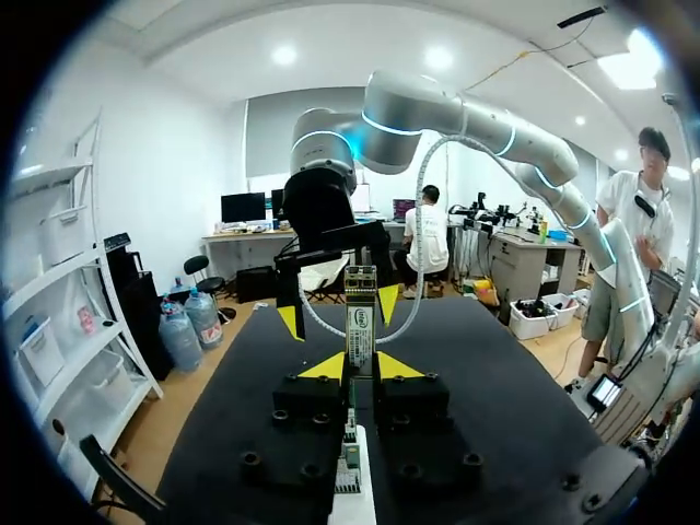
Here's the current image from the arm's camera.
Which object, the point at x=439, y=264 or the point at x=201, y=322, has more distance to the camera? Answer in a sentence. Answer: Comparing the point at x=439, y=264 with the point at x=201, y=322, the object at greater depth is the point at x=439, y=264.
depth from camera for the point at x=405, y=353
Answer in a sentence. Answer: The point at x=405, y=353 is at a depth of 0.5 m.
please estimate depth for the point at x=272, y=269
Answer in a sentence. Answer: The range from the camera to the point at x=272, y=269 is 2.6 m.
What's the distance between the point at x=272, y=269 and the point at x=223, y=371? Answer in a sentence. Answer: The vector from the point at x=272, y=269 to the point at x=223, y=371 has a length of 2.4 m.
